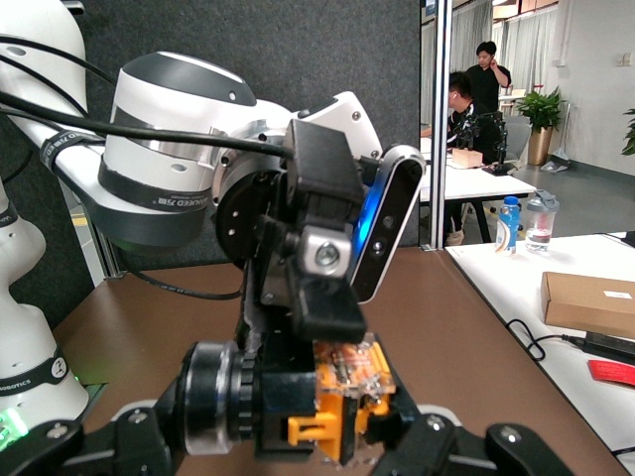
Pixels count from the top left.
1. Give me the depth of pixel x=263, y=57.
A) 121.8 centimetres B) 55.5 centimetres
A)
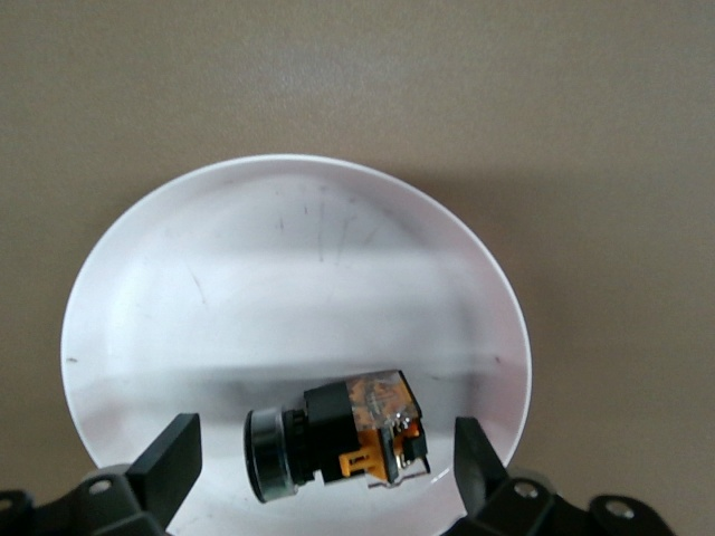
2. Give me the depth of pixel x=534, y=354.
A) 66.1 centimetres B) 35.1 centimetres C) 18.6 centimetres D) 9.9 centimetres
C)
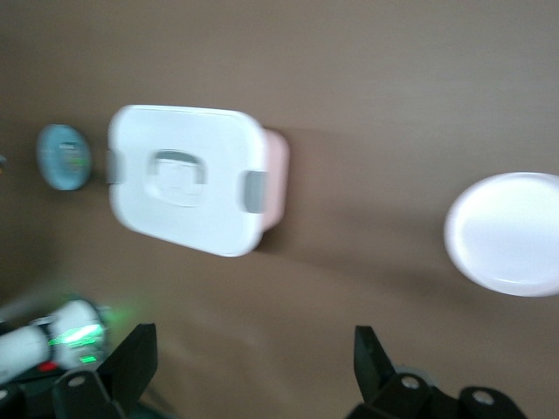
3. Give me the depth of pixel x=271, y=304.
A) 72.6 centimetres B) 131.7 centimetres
A)
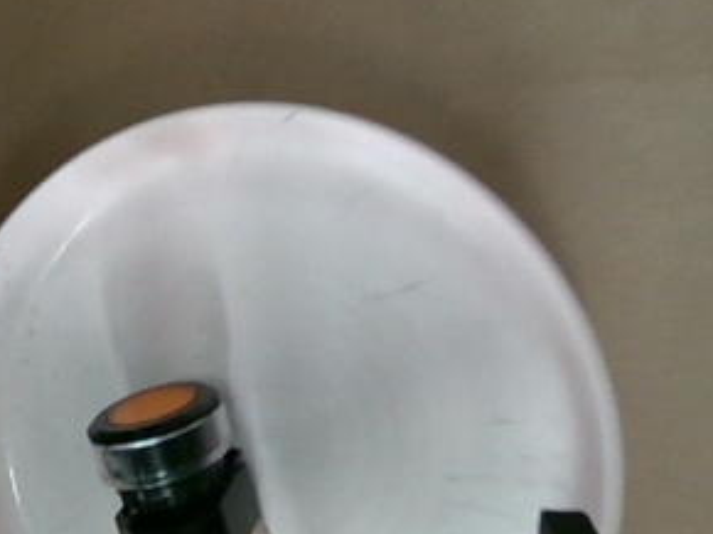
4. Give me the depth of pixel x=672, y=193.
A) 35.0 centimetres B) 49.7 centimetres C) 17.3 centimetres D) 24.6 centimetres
D)
